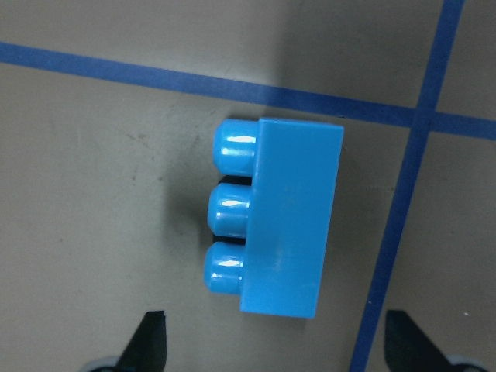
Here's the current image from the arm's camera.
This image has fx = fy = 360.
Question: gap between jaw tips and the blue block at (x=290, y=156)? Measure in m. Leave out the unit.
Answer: 0.072

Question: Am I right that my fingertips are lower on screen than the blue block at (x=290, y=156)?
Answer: yes

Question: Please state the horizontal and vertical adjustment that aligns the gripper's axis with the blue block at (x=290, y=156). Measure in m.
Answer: right 0.006 / up 0.071

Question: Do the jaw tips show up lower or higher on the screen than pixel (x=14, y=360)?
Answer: higher

